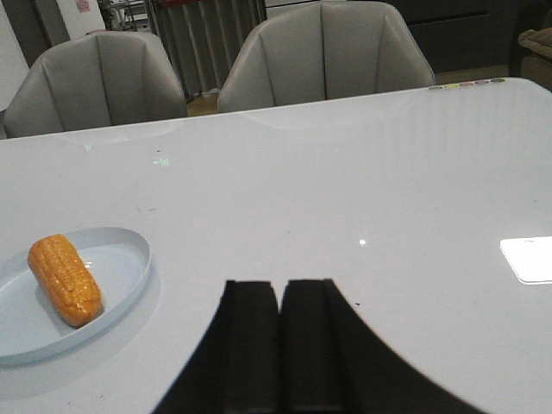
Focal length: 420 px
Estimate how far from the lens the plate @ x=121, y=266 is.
As far as I can tell, the plate @ x=121, y=266 is 0.454 meters from the camera.
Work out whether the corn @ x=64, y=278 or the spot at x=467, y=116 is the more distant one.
Of the corn @ x=64, y=278 and the spot at x=467, y=116, the more distant from the viewpoint is the spot at x=467, y=116.
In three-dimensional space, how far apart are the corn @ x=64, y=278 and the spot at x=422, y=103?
The distance from the corn @ x=64, y=278 to the spot at x=422, y=103 is 0.630 meters.
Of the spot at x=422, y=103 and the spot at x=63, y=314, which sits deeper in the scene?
Out of the spot at x=422, y=103 and the spot at x=63, y=314, the one further from the camera is the spot at x=422, y=103.
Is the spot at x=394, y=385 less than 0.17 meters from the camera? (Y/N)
Y
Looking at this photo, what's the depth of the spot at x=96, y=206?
The distance from the camera to the spot at x=96, y=206 is 0.592 meters.
